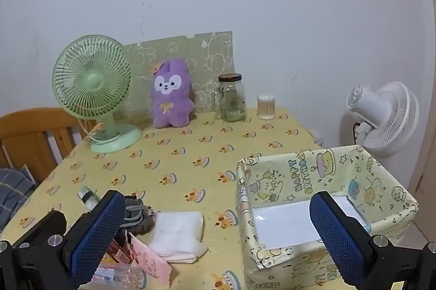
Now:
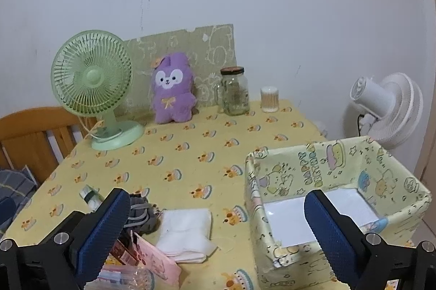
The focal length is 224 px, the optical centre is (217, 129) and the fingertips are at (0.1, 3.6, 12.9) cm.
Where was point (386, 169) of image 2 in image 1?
[375, 178]
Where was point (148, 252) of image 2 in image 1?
[141, 251]
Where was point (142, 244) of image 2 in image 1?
[135, 244]
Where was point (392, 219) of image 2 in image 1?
[375, 226]
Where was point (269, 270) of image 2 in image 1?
[254, 271]
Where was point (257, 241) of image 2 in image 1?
[244, 243]
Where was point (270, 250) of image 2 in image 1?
[254, 252]
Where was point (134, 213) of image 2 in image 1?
[129, 214]
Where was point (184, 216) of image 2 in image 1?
[177, 218]
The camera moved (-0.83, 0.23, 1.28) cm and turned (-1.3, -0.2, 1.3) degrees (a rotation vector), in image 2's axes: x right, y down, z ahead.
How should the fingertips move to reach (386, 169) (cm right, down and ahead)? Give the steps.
In image 1: (375, 178)
Lens distortion: too large to triangulate
Depth by eye ≈ 23.1 cm
Right of the camera ≈ 22.6 cm
Down from the camera ≈ 5.4 cm
Offset = (right, down, depth) - fingertips = (22.6, 5.4, 23.1) - (0.1, 3.6, 12.9) = (22.5, 1.8, 10.2) cm
Between the fingers? no
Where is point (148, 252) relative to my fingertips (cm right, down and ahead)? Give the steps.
In image 1: (141, 251)
Lens distortion: too large to triangulate
Depth by eye ≈ 23.2 cm
Right of the camera ≈ -8.4 cm
Down from the camera ≈ 14.9 cm
Offset = (right, down, depth) - fingertips = (-8.4, 14.9, 23.2) - (0.1, 3.6, 12.9) = (-8.5, 11.3, 10.3) cm
Between the fingers? no
